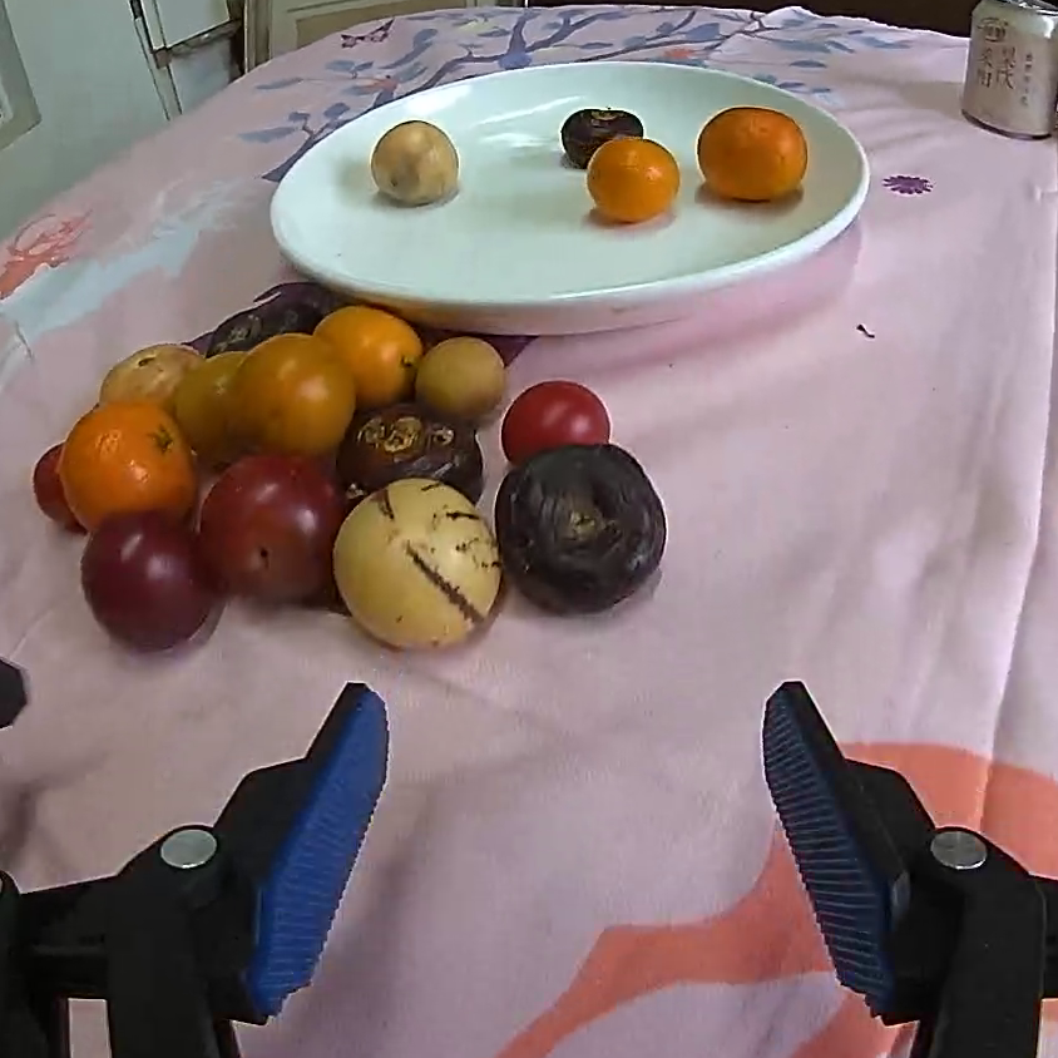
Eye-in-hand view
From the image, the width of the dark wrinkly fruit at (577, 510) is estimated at 0.041 m.
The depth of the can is 0.348 m.
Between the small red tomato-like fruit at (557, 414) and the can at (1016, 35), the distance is 0.398 m.
